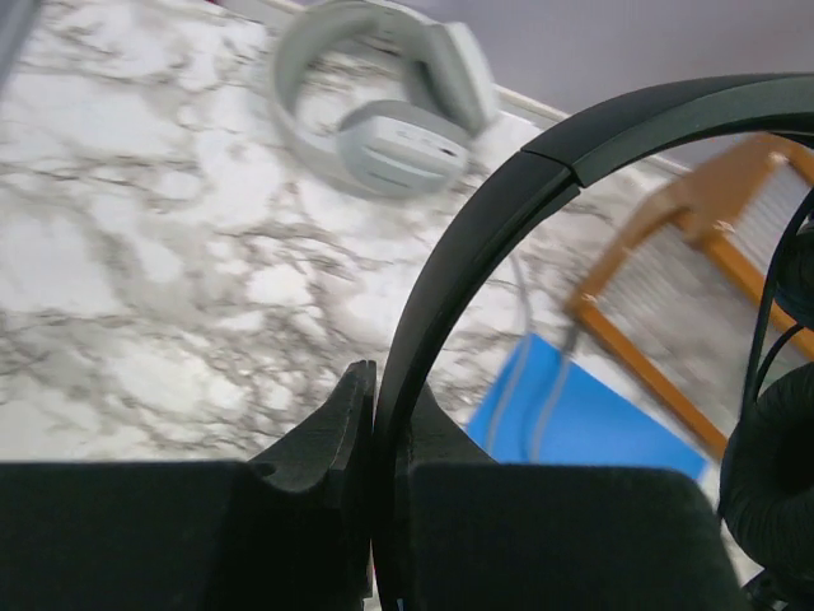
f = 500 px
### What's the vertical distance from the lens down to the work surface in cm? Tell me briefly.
The camera is at 45.4 cm.

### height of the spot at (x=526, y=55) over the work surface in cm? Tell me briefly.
It's 5.1 cm up.

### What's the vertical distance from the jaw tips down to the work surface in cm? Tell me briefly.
I'd estimate 30.6 cm.

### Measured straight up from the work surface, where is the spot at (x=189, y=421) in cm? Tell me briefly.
It's 0.0 cm up.

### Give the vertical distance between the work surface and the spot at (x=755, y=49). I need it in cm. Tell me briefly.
It's 15.9 cm up.

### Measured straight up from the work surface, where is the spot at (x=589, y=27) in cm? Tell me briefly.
Its height is 11.1 cm.

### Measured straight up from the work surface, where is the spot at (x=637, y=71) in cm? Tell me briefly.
It's 8.9 cm up.

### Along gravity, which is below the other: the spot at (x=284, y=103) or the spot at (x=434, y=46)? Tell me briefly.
The spot at (x=284, y=103) is lower.

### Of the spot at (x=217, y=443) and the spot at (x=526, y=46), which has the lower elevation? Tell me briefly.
It's the spot at (x=217, y=443).

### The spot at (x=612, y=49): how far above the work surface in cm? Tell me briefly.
It's 10.0 cm up.

